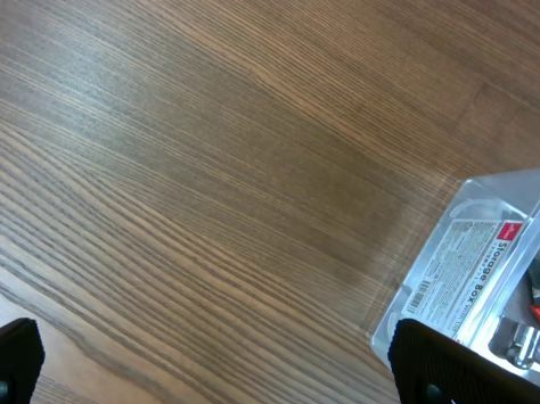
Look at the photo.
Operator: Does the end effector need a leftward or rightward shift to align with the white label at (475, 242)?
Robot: right
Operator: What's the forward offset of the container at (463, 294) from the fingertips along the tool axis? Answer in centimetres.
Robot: 11 cm
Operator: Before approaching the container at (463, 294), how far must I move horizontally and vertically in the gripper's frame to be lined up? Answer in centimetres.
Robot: 15 cm to the right, then 8 cm down
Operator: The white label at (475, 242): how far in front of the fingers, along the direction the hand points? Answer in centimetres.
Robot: 13 cm
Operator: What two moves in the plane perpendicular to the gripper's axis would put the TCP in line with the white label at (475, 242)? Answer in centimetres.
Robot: 17 cm to the right, then 6 cm down
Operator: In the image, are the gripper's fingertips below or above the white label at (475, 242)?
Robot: below
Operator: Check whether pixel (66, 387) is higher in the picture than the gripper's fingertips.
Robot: no
